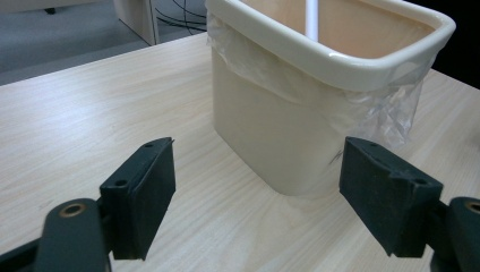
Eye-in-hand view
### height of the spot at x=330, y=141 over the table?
0.085 m.

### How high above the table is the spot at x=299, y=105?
0.108 m.

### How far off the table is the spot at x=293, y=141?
0.073 m.

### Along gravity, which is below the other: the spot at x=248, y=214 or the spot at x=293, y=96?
The spot at x=248, y=214.

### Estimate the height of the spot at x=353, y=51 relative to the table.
0.093 m.

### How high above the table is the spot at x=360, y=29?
0.117 m.

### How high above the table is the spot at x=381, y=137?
0.084 m.

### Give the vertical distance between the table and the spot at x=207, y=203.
0.000 m.

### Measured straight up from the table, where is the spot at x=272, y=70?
0.122 m.

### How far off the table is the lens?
0.210 m.

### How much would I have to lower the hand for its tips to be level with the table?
0.124 m.

